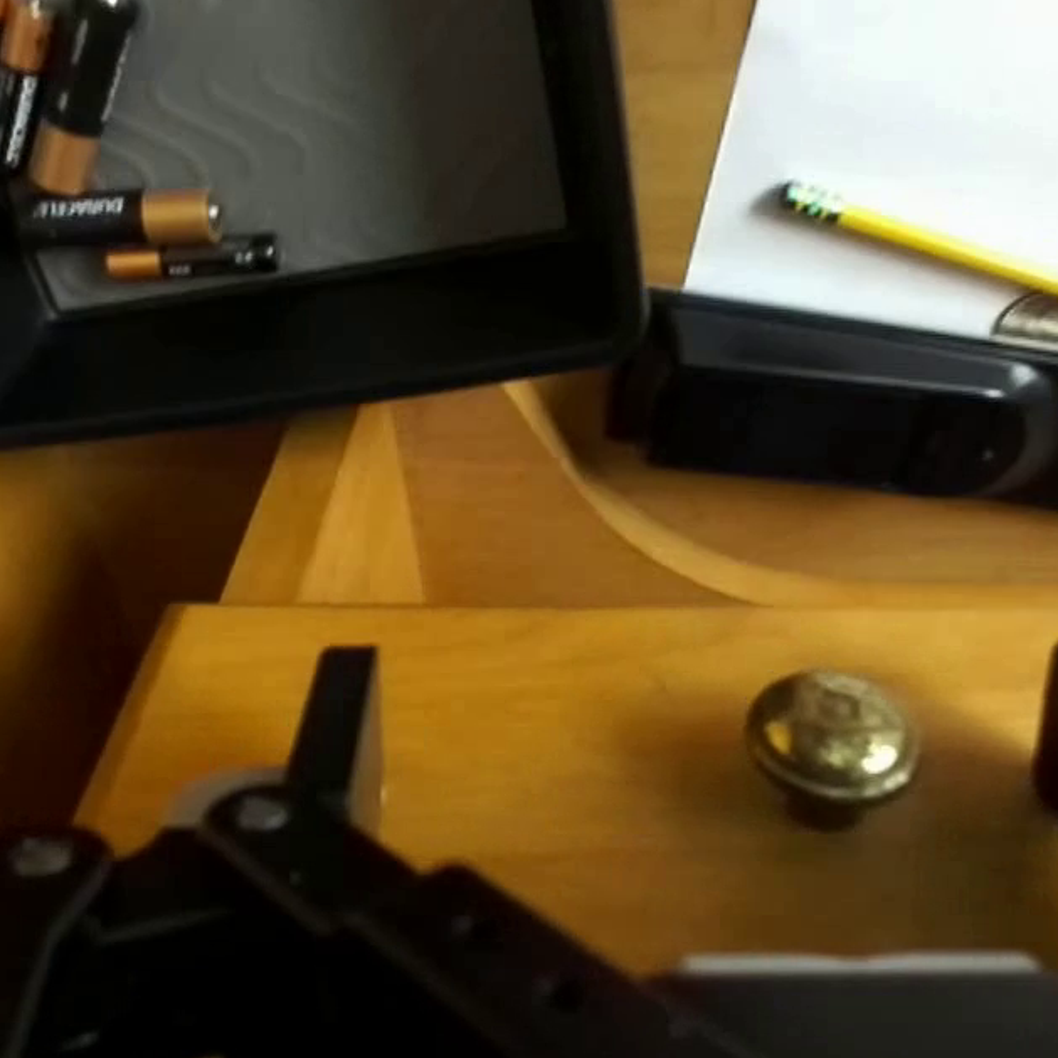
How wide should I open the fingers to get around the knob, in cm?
2.2
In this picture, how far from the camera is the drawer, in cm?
18.0
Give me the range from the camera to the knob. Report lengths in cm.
15.9
